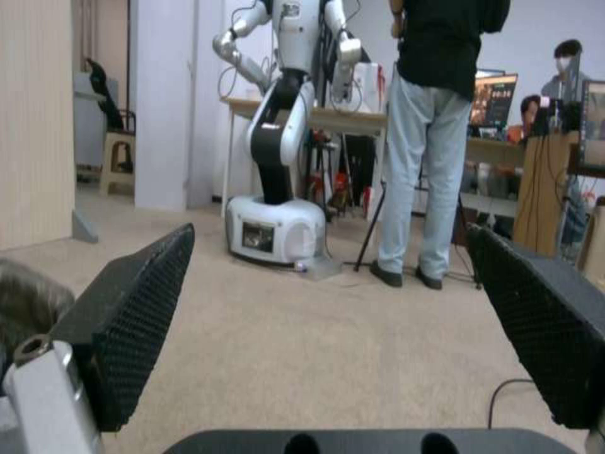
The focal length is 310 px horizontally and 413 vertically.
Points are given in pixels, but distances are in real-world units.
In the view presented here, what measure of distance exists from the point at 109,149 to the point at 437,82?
7.373 ft

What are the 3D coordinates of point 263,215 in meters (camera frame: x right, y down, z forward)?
(-0.182, -0.038, 1.411)

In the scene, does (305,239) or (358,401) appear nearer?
(358,401)

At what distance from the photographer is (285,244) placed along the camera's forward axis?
140.0 centimetres

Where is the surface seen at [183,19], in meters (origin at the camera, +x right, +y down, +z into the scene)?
(-0.790, -1.024, 2.013)

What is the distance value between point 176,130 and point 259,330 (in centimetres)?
159.7

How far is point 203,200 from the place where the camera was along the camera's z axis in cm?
248.1

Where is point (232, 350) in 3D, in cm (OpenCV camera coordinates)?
(-18.0, 23.7, 77.6)

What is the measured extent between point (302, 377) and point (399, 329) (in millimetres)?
446

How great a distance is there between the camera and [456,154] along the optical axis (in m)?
1.36

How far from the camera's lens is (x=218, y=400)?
61.9 cm

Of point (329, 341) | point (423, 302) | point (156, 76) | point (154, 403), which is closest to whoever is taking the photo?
point (154, 403)

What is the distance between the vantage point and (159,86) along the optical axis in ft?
6.72

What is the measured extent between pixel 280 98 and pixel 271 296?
75.2 cm

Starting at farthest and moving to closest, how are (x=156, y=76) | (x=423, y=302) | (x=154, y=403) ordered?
(x=156, y=76) → (x=423, y=302) → (x=154, y=403)

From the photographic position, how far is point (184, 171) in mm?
2156

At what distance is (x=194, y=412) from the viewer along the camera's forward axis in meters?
0.58

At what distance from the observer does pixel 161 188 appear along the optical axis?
2.15 m

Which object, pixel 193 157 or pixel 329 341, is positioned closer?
pixel 329 341

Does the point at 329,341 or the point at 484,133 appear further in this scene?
the point at 484,133

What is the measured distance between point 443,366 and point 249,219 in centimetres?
91.1

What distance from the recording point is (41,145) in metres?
1.17

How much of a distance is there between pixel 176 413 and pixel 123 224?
1.35m
